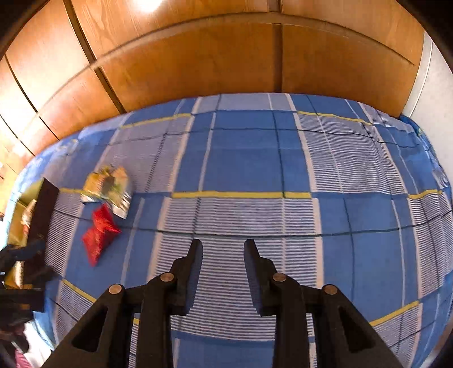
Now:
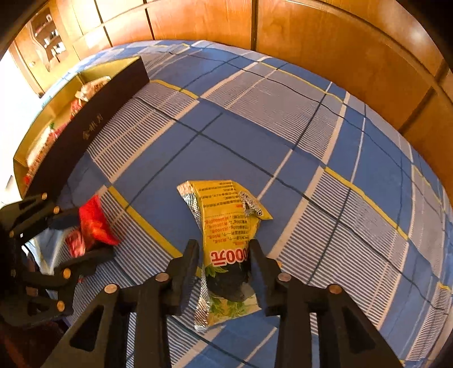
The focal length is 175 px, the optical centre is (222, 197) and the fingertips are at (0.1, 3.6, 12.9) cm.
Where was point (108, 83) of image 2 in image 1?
[36, 205]
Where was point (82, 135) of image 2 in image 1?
[36, 253]
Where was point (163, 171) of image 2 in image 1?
[81, 257]
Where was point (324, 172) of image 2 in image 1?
[171, 199]
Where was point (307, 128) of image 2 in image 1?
[154, 169]
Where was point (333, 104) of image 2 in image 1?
[179, 125]
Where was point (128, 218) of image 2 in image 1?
[76, 294]
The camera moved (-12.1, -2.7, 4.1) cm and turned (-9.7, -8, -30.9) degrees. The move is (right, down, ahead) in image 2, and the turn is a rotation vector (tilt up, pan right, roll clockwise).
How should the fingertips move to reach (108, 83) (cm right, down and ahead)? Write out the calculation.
In image 1: (36, 205)
Lens distortion: too large to triangulate
Estimated depth ≈ 16.0 cm
Right of the camera ≈ -15.5 cm
Down from the camera ≈ -15.4 cm
Offset = (right, down, depth) − fingertips = (-15.5, -15.4, 16.0) − (0.1, 3.6, 12.9) = (-15.6, -19.0, 3.1) cm
Would the fingertips close on that exact spot? no
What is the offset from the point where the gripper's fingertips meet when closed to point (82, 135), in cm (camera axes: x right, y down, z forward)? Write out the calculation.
In image 1: (36, 253)
Lens distortion: too large to triangulate
Estimated depth ≈ 16.3 cm
Right of the camera ≈ -18.5 cm
Down from the camera ≈ -8.2 cm
Offset = (right, down, depth) − fingertips = (-18.5, -8.2, 16.3) − (0.1, 3.6, 12.9) = (-18.6, -11.8, 3.4) cm
Would the fingertips close on that exact spot? no
